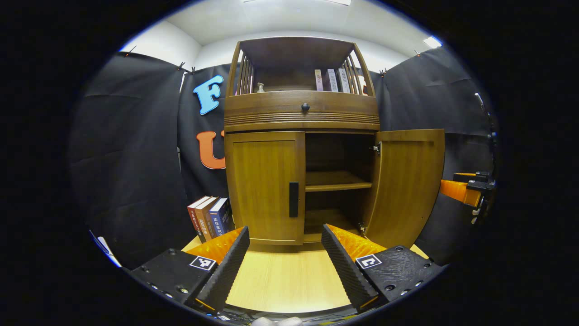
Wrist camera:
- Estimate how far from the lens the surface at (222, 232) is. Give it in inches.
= 20.1
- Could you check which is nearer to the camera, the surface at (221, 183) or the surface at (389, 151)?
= surface at (389, 151)
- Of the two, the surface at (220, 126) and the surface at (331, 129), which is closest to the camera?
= surface at (331, 129)
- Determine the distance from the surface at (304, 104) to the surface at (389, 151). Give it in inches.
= 12.6
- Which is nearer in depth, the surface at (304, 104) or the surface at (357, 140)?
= surface at (304, 104)
